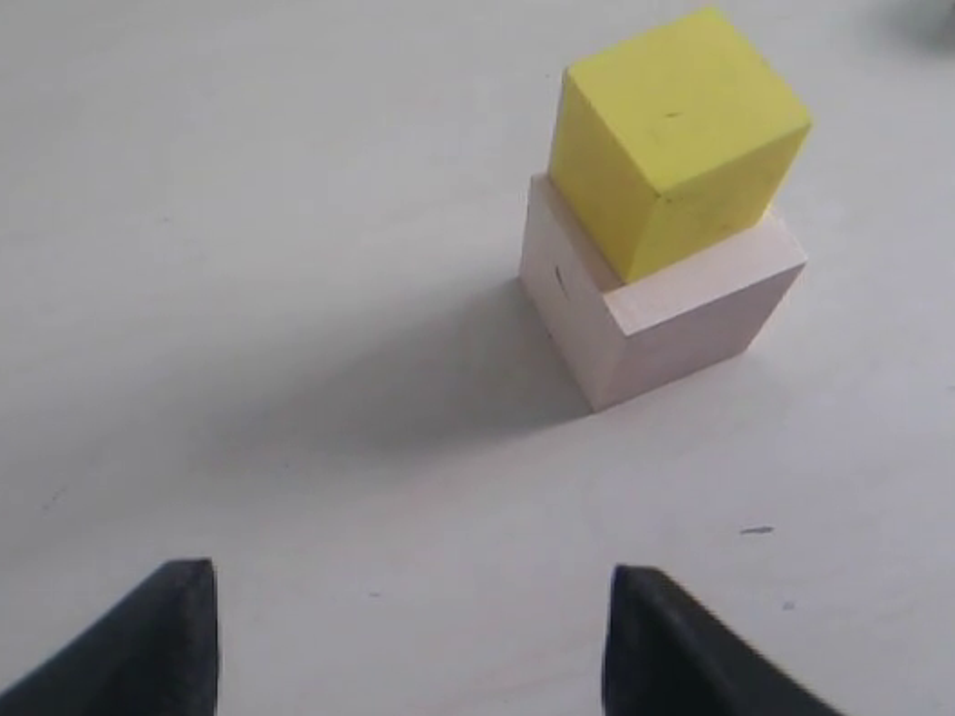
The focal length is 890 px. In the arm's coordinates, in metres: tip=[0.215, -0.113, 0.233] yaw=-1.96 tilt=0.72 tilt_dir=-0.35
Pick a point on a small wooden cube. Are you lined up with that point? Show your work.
Small wooden cube: pixel (629, 339)
Spot straight below the gripper: (440, 697)
Offset right in the image ≈ 0.074 m
Offset up in the image ≈ 0.125 m
Image right, in the arm's axes = (cos(yaw), sin(yaw)) = (cos(-1.96), sin(-1.96)) = (-0.379, -0.925)
Image up, in the arm's axes = (-sin(yaw), cos(yaw)) = (0.925, -0.379)
Move = offset right · image right + offset up · image up = 0.074 · (-0.379, -0.925) + 0.125 · (0.925, -0.379) = (0.088, -0.116) m
Target = tip + move = (0.215, -0.113) + (0.088, -0.116) = (0.303, -0.229) m
Distance to move = √(0.088² + (-0.116)²) = 0.146 m
Lined up (within 0.02 m)? 0.146 ≥ 0.02, so no
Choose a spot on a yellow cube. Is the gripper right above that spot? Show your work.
Yellow cube: pixel (678, 140)
Spot straight below the gripper: (440, 697)
Offset right in the image ≈ 0.081 m
Offset up in the image ≈ 0.167 m
Image right, in the arm's axes = (cos(yaw), sin(yaw)) = (cos(-1.96), sin(-1.96)) = (-0.379, -0.925)
Image up, in the arm's axes = (-sin(yaw), cos(yaw)) = (0.925, -0.379)
Move = offset right · image right + offset up · image up = 0.081 · (-0.379, -0.925) + 0.167 · (0.925, -0.379) = (0.124, -0.138) m
Target = tip + move = (0.215, -0.113) + (0.124, -0.138) = (0.339, -0.251) m
Distance to move = √(0.124² + (-0.138)²) = 0.186 m
Lined up (within 0.02 m)? 0.186 ≥ 0.02, so no
